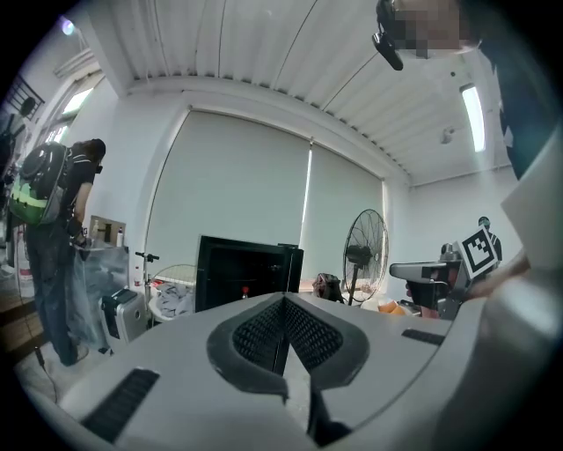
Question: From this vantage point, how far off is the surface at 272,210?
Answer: Around 1488 mm.

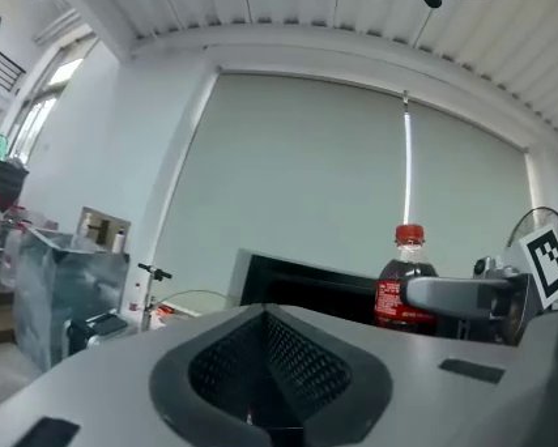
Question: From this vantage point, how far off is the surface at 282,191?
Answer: Around 1350 mm.

